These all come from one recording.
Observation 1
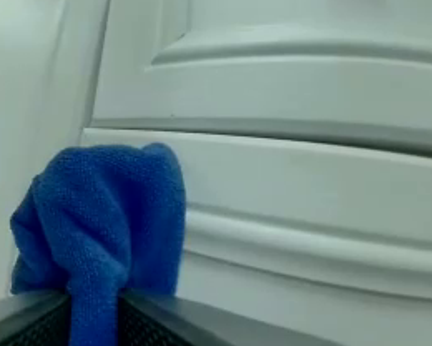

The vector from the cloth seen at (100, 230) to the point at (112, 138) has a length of 4.8 cm.
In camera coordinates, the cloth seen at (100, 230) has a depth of 9.0 cm.
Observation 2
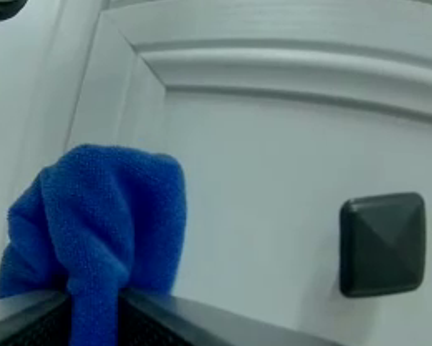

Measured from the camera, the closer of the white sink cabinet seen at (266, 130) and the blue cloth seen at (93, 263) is the blue cloth.
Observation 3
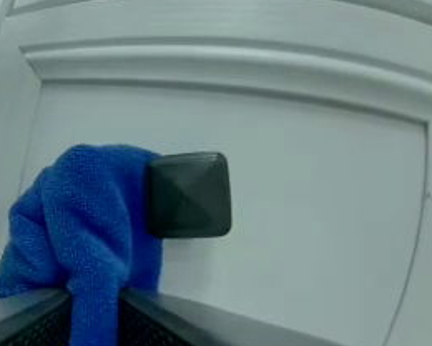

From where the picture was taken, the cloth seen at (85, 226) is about 8.7 cm away.
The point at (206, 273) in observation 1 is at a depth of 10.7 cm.
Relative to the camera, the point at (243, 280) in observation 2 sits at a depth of 10.2 cm.
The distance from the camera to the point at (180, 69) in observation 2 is 11.2 cm.
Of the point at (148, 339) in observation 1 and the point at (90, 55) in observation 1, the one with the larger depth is the point at (90, 55) in observation 1.
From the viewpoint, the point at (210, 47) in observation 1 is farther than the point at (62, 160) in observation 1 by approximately 2.6 cm.
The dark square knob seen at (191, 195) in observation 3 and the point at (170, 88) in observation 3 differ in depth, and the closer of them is the dark square knob seen at (191, 195) in observation 3.
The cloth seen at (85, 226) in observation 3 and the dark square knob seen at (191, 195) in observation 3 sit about 4.3 cm from each other.
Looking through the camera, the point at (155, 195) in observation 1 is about 10.5 cm away.
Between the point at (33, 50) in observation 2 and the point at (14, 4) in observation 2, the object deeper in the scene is the point at (33, 50) in observation 2.
